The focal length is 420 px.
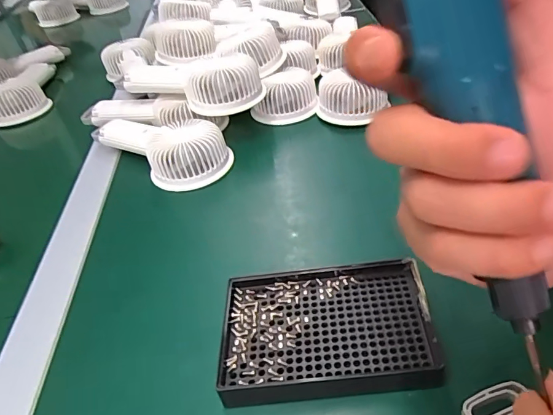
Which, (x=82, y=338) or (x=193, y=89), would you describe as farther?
(x=193, y=89)

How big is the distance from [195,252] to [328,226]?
122 millimetres

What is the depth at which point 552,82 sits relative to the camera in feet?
0.461

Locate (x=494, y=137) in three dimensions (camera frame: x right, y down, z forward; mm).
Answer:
(69, -22, 129)

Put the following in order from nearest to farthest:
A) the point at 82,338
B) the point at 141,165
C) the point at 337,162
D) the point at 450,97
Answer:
the point at 450,97, the point at 82,338, the point at 337,162, the point at 141,165

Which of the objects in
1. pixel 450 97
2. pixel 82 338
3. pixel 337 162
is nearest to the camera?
pixel 450 97

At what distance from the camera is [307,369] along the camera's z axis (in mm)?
256

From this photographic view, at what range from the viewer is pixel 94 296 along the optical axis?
35.9 centimetres

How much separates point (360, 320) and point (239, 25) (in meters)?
0.492

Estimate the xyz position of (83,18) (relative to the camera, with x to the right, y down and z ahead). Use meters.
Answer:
(-0.438, -0.430, 1.036)

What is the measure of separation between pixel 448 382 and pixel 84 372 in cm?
28.1

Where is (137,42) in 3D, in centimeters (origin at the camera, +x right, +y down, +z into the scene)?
(-21.0, -25.1, 68.2)

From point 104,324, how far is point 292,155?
251 millimetres

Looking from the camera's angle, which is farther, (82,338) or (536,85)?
(82,338)

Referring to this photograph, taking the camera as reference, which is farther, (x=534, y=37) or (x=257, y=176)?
(x=257, y=176)

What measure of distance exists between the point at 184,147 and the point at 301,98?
163 millimetres

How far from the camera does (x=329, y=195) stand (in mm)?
400

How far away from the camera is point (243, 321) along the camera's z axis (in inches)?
11.46

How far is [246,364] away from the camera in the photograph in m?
0.265

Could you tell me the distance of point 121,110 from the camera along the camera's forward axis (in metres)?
0.544

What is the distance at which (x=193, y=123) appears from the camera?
1.558ft

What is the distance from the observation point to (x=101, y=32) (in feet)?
3.480

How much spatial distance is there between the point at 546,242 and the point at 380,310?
0.160m
